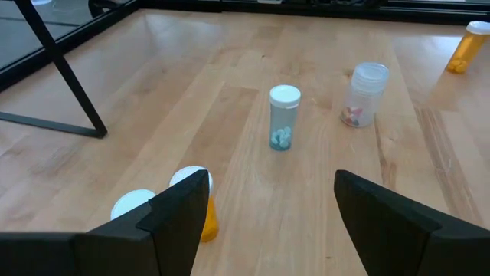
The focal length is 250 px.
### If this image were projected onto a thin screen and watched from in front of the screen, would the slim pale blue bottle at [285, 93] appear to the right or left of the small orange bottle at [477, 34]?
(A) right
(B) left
B

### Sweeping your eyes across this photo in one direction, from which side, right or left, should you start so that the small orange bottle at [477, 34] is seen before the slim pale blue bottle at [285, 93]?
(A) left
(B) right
B

